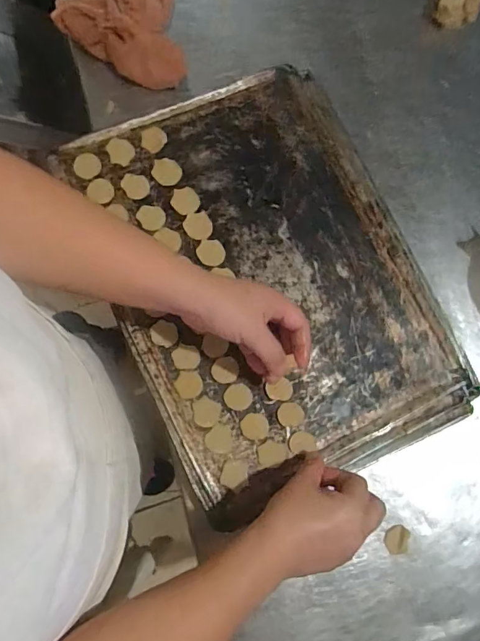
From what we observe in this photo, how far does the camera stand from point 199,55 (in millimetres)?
638

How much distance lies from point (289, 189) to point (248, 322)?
22.3 centimetres

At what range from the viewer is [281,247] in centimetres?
55.7

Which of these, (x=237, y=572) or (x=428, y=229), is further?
(x=428, y=229)

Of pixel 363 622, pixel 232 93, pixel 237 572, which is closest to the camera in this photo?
pixel 237 572

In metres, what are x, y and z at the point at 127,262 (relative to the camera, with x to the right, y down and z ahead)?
(-0.094, -0.048, 0.390)

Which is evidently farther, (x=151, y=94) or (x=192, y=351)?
(x=151, y=94)

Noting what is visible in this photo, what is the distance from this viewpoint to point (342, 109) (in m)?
0.644

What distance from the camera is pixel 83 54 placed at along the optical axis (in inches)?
23.48

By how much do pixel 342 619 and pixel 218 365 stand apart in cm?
31.4

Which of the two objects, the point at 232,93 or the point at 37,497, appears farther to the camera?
the point at 232,93

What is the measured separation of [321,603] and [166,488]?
0.300 meters

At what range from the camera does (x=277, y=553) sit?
38.8 centimetres

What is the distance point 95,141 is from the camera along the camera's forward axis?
1.795ft

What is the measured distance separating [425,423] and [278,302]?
24.0cm

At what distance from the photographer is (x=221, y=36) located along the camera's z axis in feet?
2.129

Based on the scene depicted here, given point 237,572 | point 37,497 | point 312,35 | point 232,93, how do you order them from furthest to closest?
1. point 312,35
2. point 232,93
3. point 237,572
4. point 37,497

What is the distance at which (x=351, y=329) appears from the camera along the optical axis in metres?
0.545

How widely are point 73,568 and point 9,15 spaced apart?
3.058 feet

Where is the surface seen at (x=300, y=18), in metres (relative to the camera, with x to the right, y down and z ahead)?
(0.084, -0.418, 0.659)

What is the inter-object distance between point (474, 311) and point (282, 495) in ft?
1.163

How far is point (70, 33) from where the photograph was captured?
0.591 metres

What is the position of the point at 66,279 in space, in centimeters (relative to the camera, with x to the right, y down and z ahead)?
(-14.5, -3.3, 38.7)
